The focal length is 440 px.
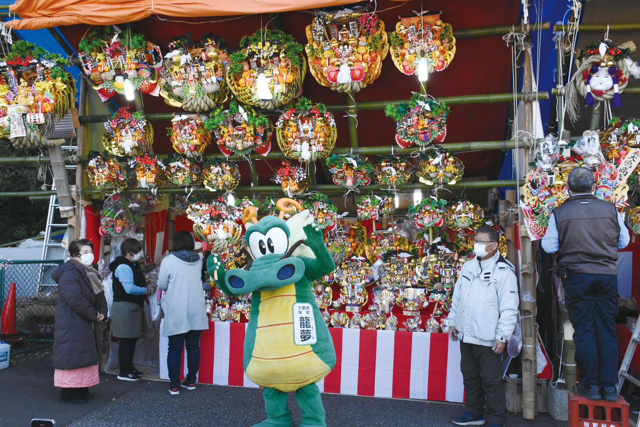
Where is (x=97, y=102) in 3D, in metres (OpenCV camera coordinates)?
(-2.47, -1.23, 4.93)

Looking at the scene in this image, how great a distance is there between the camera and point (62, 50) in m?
4.63

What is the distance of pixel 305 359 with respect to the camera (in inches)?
105

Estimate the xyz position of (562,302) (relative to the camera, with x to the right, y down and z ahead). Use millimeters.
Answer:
(1793, 660, 3287)

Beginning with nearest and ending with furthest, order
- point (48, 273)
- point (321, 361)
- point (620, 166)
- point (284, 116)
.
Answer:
point (321, 361) < point (620, 166) < point (284, 116) < point (48, 273)

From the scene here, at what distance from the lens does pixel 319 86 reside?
448 centimetres

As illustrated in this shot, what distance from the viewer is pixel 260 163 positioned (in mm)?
5445

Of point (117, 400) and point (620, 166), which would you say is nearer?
point (620, 166)

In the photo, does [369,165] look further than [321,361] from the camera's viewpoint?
Yes

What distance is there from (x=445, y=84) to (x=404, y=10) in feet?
2.81

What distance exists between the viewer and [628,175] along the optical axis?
321 cm

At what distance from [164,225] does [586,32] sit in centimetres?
500

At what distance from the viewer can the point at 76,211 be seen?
4594 millimetres

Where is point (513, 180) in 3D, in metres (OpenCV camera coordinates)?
(1.63, -0.28, 3.75)

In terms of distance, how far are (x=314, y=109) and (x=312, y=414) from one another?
241cm

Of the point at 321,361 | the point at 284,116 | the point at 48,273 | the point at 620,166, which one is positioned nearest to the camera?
the point at 321,361

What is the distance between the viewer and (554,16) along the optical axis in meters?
3.68

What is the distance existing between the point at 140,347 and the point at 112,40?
3087 millimetres

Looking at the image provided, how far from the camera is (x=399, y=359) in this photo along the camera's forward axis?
3832mm

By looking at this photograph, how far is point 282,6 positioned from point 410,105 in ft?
4.15

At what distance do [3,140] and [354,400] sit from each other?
4.62 m

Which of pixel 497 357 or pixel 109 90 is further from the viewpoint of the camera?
pixel 109 90

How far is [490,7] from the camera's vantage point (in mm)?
3613
